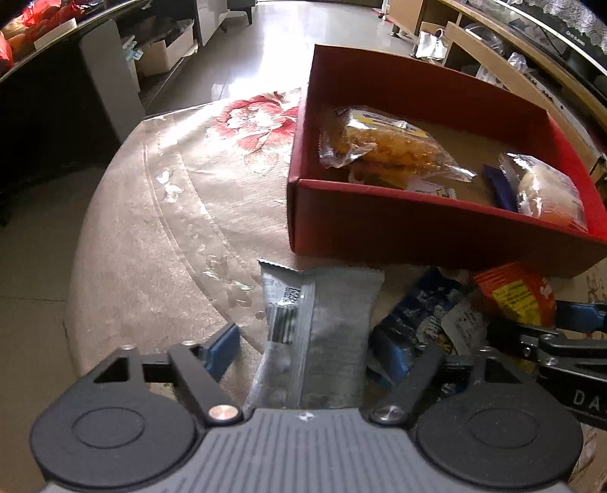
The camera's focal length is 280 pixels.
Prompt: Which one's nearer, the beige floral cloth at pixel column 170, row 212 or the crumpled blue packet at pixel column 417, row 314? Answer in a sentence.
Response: Of the beige floral cloth at pixel column 170, row 212 and the crumpled blue packet at pixel column 417, row 314, the shallower in depth is the crumpled blue packet.

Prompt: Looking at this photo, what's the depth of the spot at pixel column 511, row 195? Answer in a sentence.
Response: The depth of the spot at pixel column 511, row 195 is 20.1 cm.

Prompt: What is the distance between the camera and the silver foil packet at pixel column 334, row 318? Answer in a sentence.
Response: The silver foil packet at pixel column 334, row 318 sits 13.2 cm from the camera.

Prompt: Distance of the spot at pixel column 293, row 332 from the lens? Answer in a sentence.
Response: In this image, the depth of the spot at pixel column 293, row 332 is roughly 13.0 cm.

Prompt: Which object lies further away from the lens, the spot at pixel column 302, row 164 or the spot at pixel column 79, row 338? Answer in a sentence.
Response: Between the spot at pixel column 302, row 164 and the spot at pixel column 79, row 338, the object deeper in the scene is the spot at pixel column 79, row 338.

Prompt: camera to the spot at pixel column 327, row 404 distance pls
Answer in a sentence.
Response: The camera is separated from the spot at pixel column 327, row 404 by 12.0 cm.

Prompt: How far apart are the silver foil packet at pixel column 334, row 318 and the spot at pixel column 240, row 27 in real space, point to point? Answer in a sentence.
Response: The distance separating the silver foil packet at pixel column 334, row 318 and the spot at pixel column 240, row 27 is roughly 170.1 cm.

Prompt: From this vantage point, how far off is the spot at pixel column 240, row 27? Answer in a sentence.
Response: From the lens, the spot at pixel column 240, row 27 is about 112.0 cm away.

